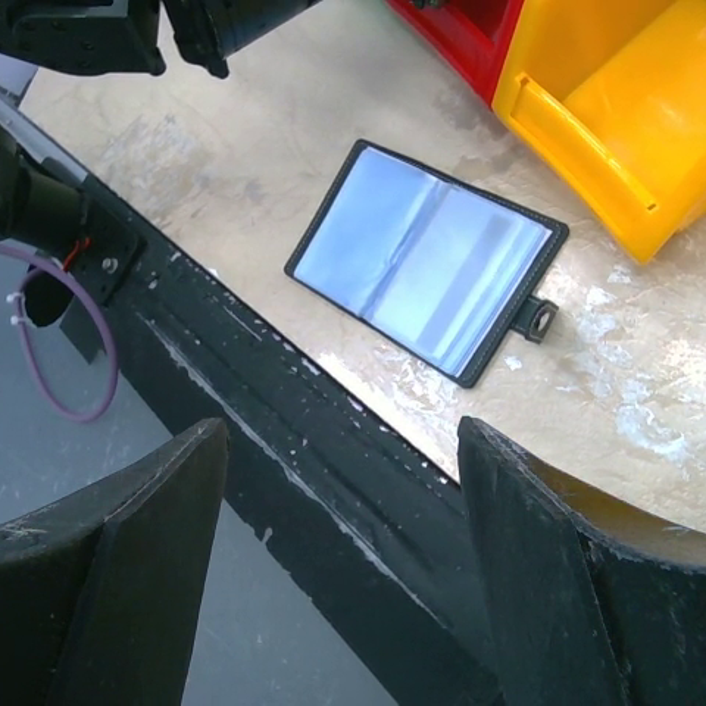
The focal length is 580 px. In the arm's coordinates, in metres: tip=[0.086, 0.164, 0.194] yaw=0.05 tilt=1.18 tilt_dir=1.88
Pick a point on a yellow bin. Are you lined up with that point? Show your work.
Yellow bin: pixel (661, 106)
Going straight down, the gripper lands at: (527, 465)
Gap right in the picture ≈ 0.083 m
Gap up in the picture ≈ 0.176 m
Picture right, in the arm's axes = (cos(yaw), sin(yaw)) = (cos(0.05), sin(0.05)) = (0.999, 0.050)
Picture up, in the arm's axes = (-sin(yaw), cos(yaw)) = (-0.050, 0.999)
Move = gap right × picture right + gap up × picture up = 0.083 × (0.999, 0.050) + 0.176 × (-0.050, 0.999) = (0.074, 0.180) m
Goal = tip + move = (0.086, 0.164) + (0.074, 0.180) = (0.160, 0.344) m
Length of the move = √(0.074² + 0.180²) = 0.195 m
Lined up (within 0.02 m)? 0.195 ≥ 0.02, so no
